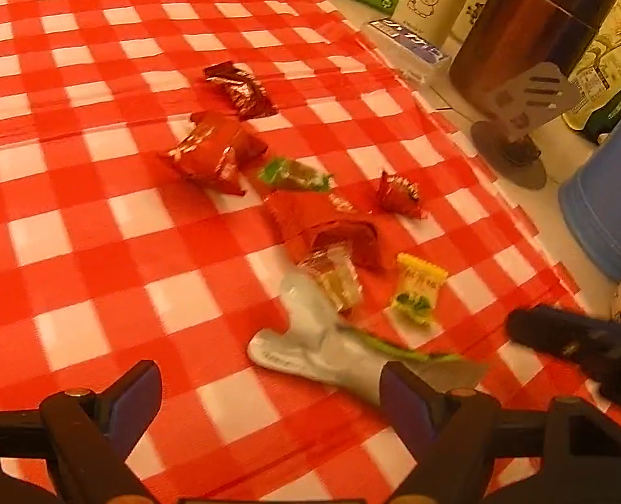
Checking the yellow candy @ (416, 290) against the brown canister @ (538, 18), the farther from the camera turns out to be the brown canister.
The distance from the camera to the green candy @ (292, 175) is 28 cm.
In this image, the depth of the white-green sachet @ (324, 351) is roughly 22 cm.
